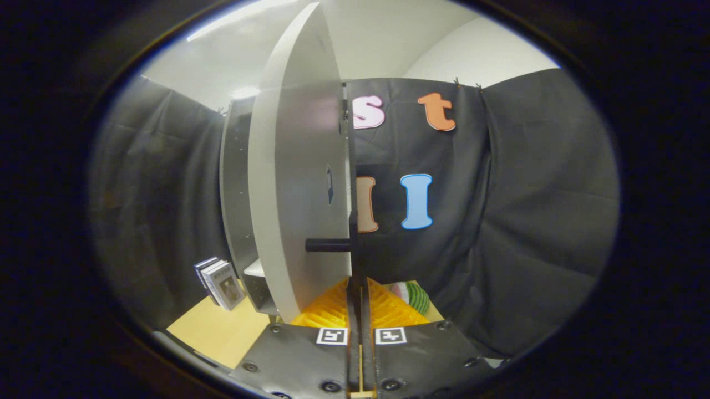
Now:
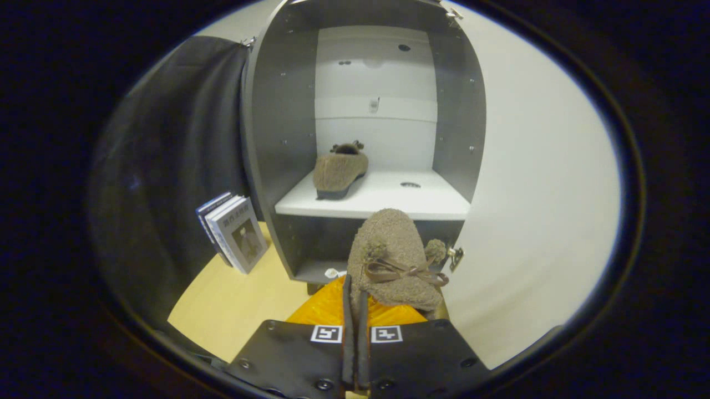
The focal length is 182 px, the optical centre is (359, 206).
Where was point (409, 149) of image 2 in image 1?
hidden
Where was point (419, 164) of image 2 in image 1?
hidden
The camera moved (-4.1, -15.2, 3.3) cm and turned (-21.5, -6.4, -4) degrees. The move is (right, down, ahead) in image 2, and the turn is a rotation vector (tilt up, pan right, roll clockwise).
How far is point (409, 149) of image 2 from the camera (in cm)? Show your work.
Same point in image 1: hidden, so can't triangulate
Estimated depth ≈ 48.3 cm
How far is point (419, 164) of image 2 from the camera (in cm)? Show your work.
Same point in image 1: hidden, so can't triangulate
Estimated depth ≈ 50.3 cm
